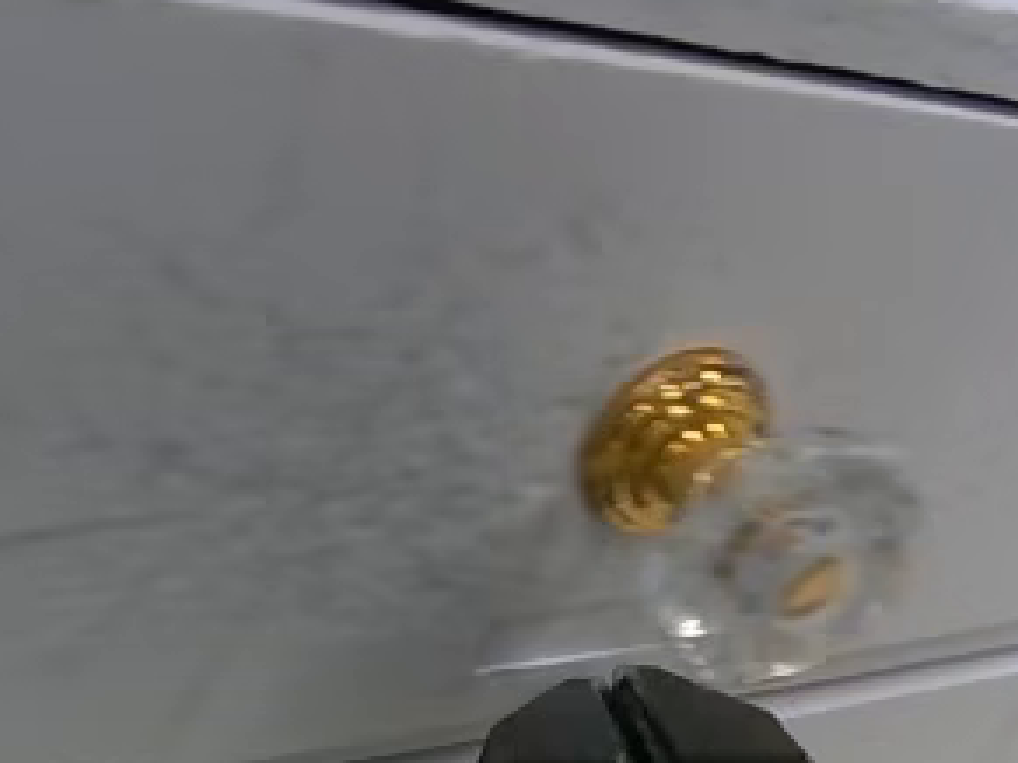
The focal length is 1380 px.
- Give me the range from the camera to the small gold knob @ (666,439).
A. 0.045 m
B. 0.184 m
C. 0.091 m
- C. 0.091 m
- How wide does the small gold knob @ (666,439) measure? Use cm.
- 1.4 cm
